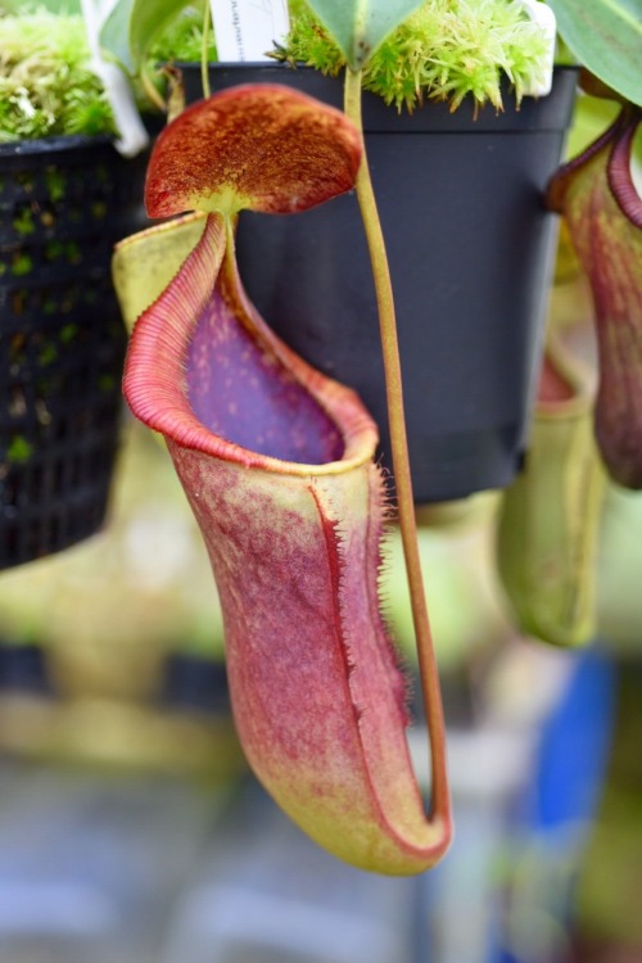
Let me know the depth of the pitcher mouth at column 242, row 384. No need to be exact.

about 39 cm

What's the camera's distance to the black plastic pot at column 434, row 272? No need to be exact.

about 40 cm

Let me check the distance from the black plastic pot at column 434, row 272 to pixel column 519, row 189. No need to be exact.

about 3 cm

What's the z-distance of pixel column 286, row 605 from the camera? No need to be exact.

about 36 cm

Tell me the distance from the viewpoint to pixel column 588, row 224. No need to be exact.

about 40 cm

How far back from the lens is pixel column 519, row 189? No need to be exact.

about 41 cm

